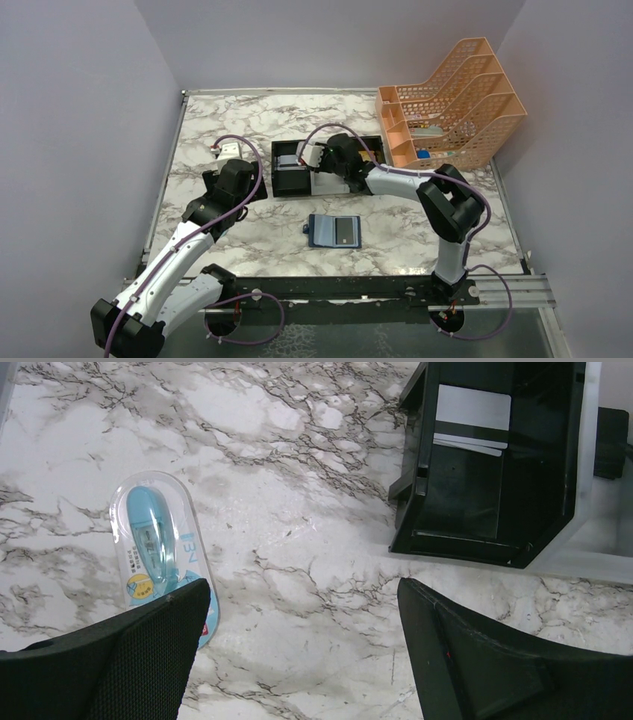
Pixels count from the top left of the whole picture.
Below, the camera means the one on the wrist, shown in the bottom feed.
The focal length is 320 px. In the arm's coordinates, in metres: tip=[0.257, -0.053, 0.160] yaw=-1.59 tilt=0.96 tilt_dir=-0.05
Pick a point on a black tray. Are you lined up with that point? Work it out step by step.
Black tray: at (478, 542)
Spot straight below the gripper: (302, 578)
Error right in the image ~ 0.142 m
Error up in the image ~ 0.031 m
Image right, in the arm's axes = (cos(yaw), sin(yaw)) = (cos(-1.59), sin(-1.59)) = (-0.019, -1.000)
Image up, in the arm's axes = (-sin(yaw), cos(yaw)) = (1.000, -0.019)
Move = error right * image right + error up * image up = 0.142 * (-0.019, -1.000) + 0.031 * (1.000, -0.019) = (0.028, -0.143) m
Goal = tip + move = (0.257, -0.053) + (0.028, -0.143) = (0.285, -0.196) m
Distance to move = sqrt(0.028**2 + (-0.143)**2) = 0.146 m
Lined up (within 0.02 m)? 0.146 >= 0.02, so no
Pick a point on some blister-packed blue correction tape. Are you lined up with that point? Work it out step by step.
Blister-packed blue correction tape: at (158, 542)
Spot straight below the gripper: (302, 578)
Error right in the image ~ -0.125 m
Error up in the image ~ 0.033 m
Image right, in the arm's axes = (cos(yaw), sin(yaw)) = (cos(-1.59), sin(-1.59)) = (-0.019, -1.000)
Image up, in the arm's axes = (-sin(yaw), cos(yaw)) = (1.000, -0.019)
Move = error right * image right + error up * image up = -0.125 * (-0.019, -1.000) + 0.033 * (1.000, -0.019) = (0.035, 0.124) m
Goal = tip + move = (0.257, -0.053) + (0.035, 0.124) = (0.292, 0.071) m
Distance to move = sqrt(0.035**2 + 0.124**2) = 0.129 m
Lined up (within 0.02 m)? 0.129 >= 0.02, so no
